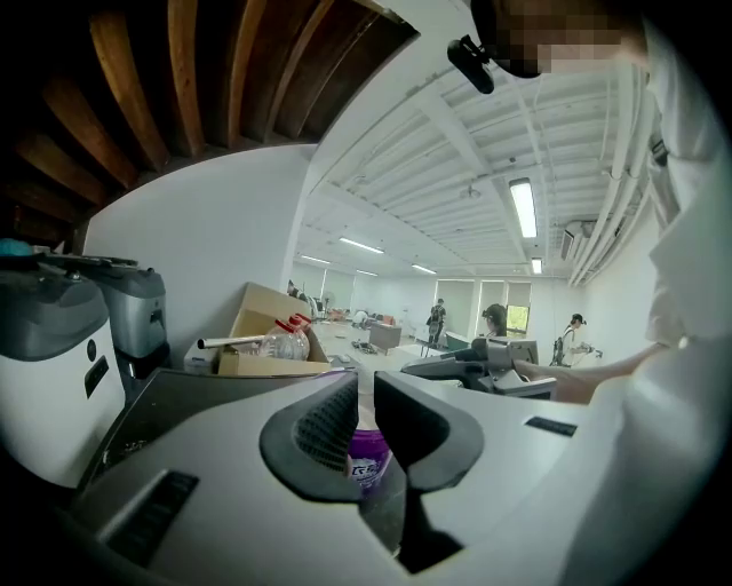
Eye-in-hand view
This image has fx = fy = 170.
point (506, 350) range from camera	16 cm
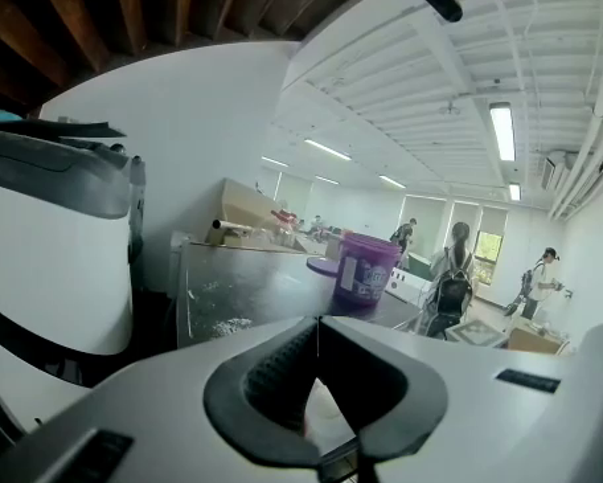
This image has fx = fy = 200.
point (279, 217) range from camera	104 cm
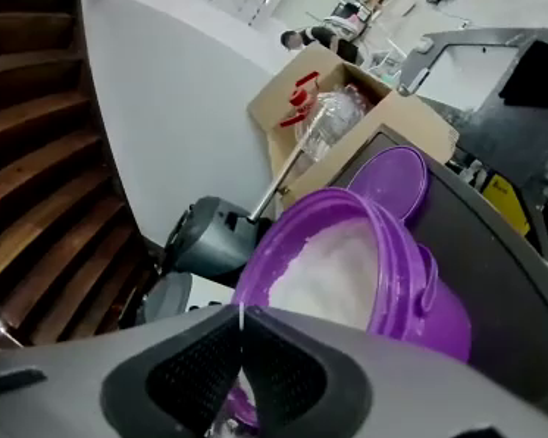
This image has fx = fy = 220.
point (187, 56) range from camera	105 cm
